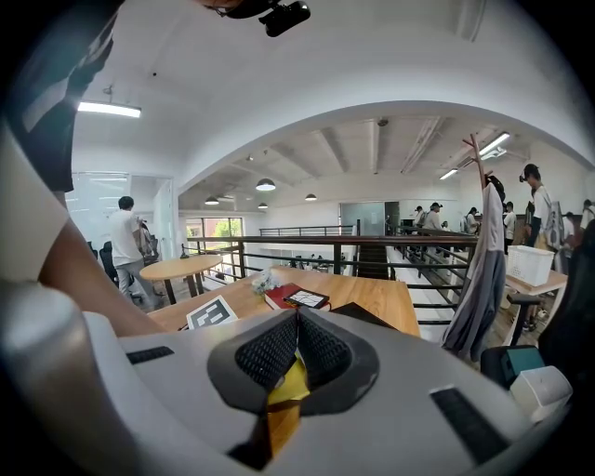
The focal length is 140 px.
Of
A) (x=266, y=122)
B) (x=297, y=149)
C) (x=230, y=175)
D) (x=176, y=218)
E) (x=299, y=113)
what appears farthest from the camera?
(x=230, y=175)

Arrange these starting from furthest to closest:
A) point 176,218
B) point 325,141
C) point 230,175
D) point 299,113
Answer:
1. point 230,175
2. point 325,141
3. point 176,218
4. point 299,113

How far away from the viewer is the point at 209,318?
15.4 cm

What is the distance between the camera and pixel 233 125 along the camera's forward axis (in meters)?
1.562

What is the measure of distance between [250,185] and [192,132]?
4.248 metres

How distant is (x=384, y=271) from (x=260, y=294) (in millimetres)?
5097

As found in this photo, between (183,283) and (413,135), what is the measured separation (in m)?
7.158

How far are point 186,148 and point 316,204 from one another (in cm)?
554.4

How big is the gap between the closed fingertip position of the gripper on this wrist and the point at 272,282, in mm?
604

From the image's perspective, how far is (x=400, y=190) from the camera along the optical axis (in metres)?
5.258

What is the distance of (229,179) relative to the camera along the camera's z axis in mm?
5807

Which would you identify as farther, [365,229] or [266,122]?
[365,229]

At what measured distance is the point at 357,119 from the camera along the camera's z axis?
3.502 ft

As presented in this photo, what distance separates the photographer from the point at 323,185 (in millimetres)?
6459

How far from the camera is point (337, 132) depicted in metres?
3.346

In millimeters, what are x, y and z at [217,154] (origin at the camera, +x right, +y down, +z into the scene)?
(-1228, -1274, 1758)

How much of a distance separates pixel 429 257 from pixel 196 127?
550.6 cm

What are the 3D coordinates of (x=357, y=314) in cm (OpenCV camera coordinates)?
(18.1, 23.3, 38.7)

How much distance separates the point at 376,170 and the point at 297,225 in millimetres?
4476

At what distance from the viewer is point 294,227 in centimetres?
720.1

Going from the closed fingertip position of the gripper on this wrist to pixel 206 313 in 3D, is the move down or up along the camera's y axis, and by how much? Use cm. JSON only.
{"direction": "down", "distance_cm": 4.9}

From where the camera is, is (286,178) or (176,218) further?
(286,178)

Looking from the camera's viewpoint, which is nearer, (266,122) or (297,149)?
(266,122)

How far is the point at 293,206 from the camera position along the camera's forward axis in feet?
23.311

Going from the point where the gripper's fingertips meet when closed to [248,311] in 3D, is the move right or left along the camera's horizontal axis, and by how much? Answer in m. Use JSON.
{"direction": "left", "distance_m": 0.209}

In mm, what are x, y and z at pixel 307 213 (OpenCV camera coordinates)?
(420, -1294, 6907)

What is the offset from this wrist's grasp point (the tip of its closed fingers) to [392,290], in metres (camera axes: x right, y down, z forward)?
(0.498, 0.215, 0.527)
